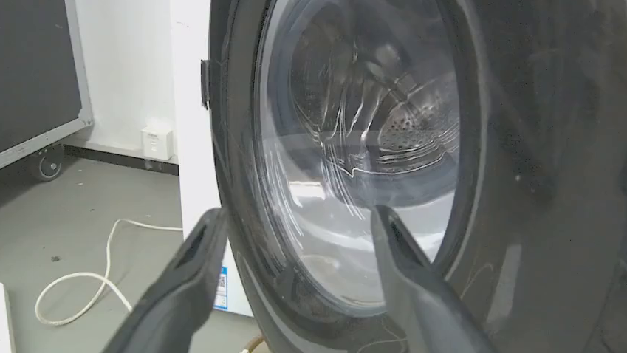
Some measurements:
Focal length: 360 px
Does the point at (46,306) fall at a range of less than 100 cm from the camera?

yes

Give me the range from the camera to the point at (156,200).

106.9 cm

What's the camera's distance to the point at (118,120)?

121.1 cm

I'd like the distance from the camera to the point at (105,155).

126.4 cm

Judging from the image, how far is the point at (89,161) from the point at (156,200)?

39.7 cm

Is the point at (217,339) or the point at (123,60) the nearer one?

the point at (217,339)

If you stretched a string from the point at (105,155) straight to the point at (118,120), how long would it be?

15.0 cm

